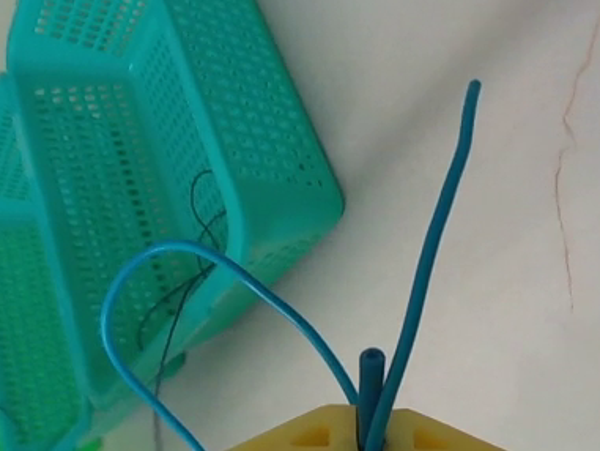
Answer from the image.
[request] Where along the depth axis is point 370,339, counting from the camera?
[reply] 38.2 cm
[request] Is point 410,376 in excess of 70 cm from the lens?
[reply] no
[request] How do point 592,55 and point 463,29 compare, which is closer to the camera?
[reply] point 592,55
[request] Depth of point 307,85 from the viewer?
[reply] 41.3 cm
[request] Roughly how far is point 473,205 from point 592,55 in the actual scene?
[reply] 9.4 cm
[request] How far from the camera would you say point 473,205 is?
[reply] 31.4 cm
